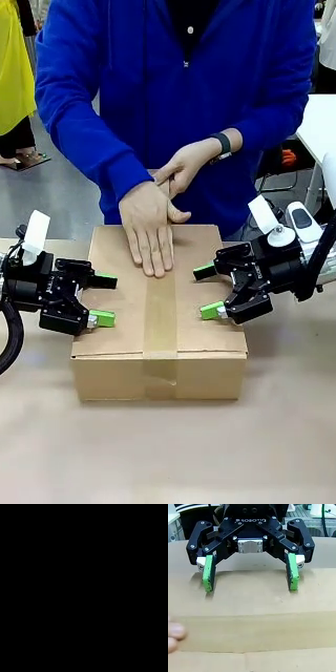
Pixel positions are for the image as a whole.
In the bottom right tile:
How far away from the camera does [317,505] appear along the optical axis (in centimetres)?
126.9

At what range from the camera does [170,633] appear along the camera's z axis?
0.224 meters

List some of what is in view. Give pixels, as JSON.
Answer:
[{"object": "box", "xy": [296, 667]}]

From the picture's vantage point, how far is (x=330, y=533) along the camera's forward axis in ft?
4.137

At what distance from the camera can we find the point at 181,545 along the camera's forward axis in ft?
2.365
